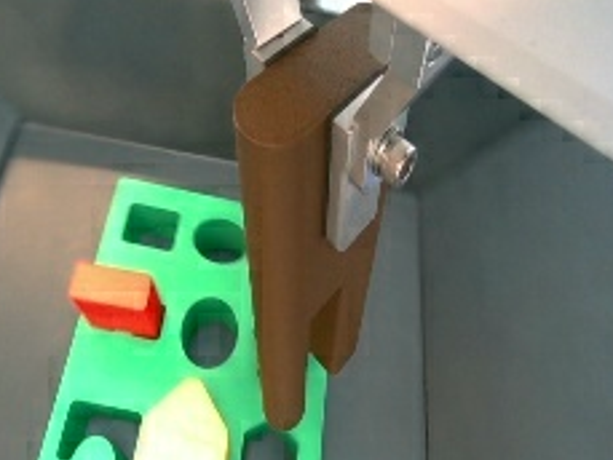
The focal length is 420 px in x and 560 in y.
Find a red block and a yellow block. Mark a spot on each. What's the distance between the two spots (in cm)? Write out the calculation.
Red block: at (119, 300), depth ≈ 33.4 cm
Yellow block: at (183, 442), depth ≈ 30.3 cm
Difference in the image plane ≈ 9.7 cm
Depth difference = 33.4 - 30.3 = 3.1 cm
Straight-line distance = √(difference in the image plane² + depth difference²) = √(9.7² + 3.1²) = 10.2 cm
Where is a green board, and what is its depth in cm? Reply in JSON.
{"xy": [188, 242], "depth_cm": 41.4}
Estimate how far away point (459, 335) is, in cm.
42.9
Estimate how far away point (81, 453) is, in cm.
34.0
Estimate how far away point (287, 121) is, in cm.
11.9
